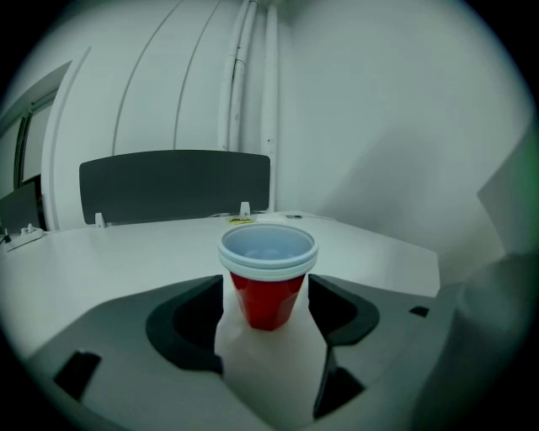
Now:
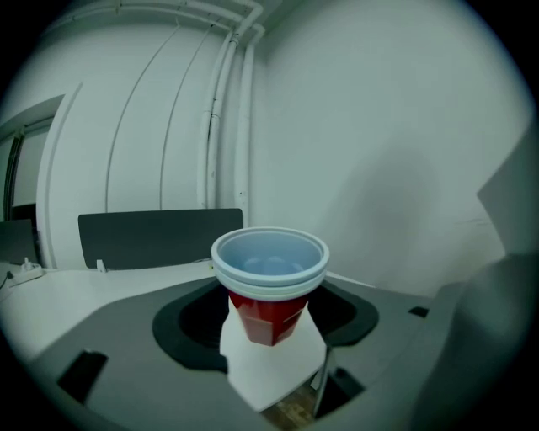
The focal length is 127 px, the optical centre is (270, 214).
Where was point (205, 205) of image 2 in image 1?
[227, 148]
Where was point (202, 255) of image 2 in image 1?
[220, 209]
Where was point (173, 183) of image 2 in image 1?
[189, 128]
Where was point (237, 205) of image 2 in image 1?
[264, 152]
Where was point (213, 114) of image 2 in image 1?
[237, 60]
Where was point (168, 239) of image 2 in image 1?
[180, 186]
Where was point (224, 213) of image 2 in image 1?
[248, 159]
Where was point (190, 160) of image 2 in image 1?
[211, 104]
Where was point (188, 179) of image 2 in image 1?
[207, 125]
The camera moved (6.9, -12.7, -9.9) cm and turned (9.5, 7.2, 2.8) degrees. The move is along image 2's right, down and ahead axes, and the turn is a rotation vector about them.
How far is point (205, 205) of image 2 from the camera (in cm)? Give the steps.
Same point in image 1: (227, 148)
Lens distortion: too large to triangulate
Depth ~ 57.0 cm
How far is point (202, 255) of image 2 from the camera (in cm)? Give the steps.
Same point in image 1: (220, 209)
Lens distortion: too large to triangulate
Depth ~ 53.6 cm
